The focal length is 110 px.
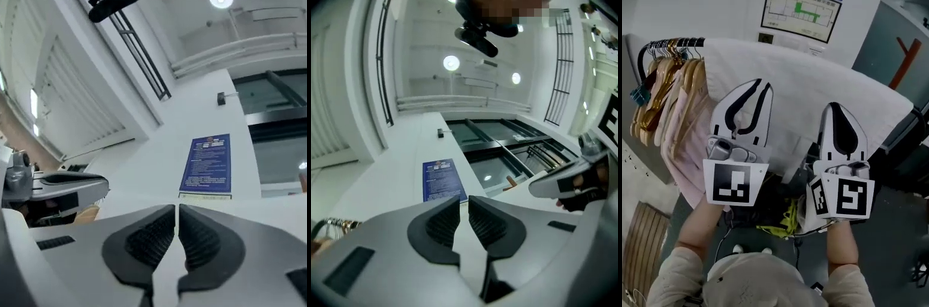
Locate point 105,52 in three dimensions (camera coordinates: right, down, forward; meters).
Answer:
(-0.556, -1.032, 0.960)

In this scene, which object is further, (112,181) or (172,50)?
(172,50)

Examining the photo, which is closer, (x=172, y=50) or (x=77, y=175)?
(x=77, y=175)

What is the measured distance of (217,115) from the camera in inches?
37.40

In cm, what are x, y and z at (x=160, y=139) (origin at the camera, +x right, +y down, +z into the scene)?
(7.6, -15.3, 124.8)

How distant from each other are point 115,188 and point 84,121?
1.945 metres

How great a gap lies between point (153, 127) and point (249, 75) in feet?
8.548

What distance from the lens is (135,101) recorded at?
1.282m

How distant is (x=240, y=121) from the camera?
2.380 ft

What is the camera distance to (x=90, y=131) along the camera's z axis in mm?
2550

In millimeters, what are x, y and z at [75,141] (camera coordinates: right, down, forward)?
(-2507, -347, 3426)

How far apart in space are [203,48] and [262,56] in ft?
5.380

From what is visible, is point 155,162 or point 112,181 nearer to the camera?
point 155,162

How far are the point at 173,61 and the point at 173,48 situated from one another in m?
0.366

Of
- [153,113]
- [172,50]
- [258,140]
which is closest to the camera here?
[258,140]

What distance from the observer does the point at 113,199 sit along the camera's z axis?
1025mm

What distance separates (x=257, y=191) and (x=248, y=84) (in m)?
2.787

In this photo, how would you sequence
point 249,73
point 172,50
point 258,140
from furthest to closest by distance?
point 172,50 > point 249,73 > point 258,140

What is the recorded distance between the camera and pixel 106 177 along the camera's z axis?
1409mm

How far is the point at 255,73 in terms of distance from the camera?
1.608 metres

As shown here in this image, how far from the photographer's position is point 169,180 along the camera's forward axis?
77.2cm

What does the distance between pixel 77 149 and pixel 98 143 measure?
1970 millimetres

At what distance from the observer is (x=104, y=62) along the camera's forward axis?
3.188 ft
